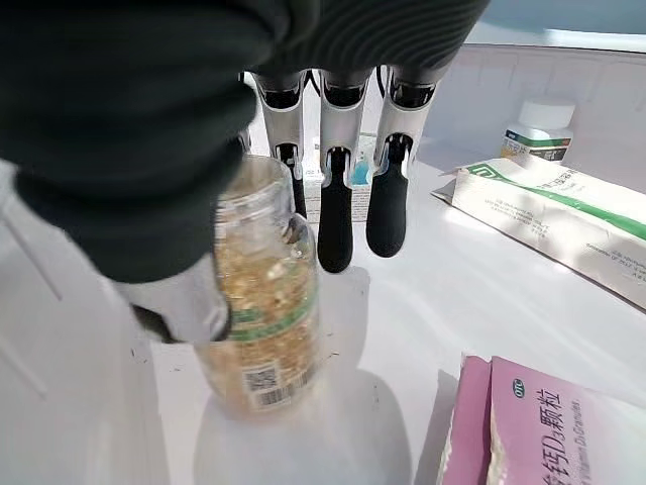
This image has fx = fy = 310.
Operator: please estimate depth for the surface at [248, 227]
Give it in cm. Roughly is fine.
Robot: Around 10cm.
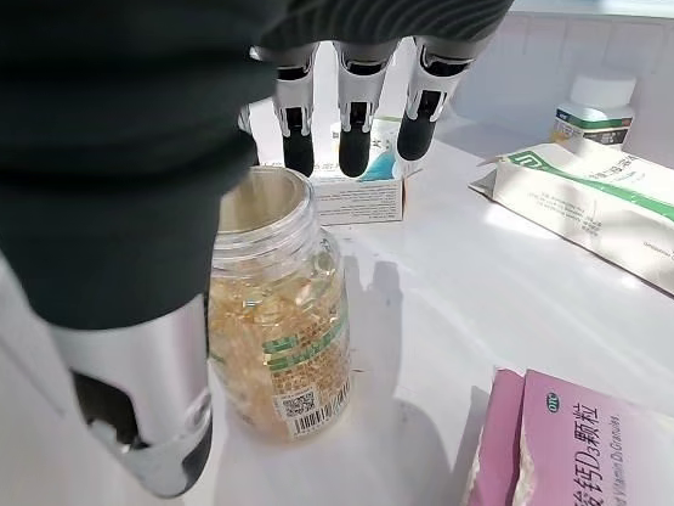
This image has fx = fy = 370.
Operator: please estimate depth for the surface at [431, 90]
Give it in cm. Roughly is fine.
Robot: Around 12cm.
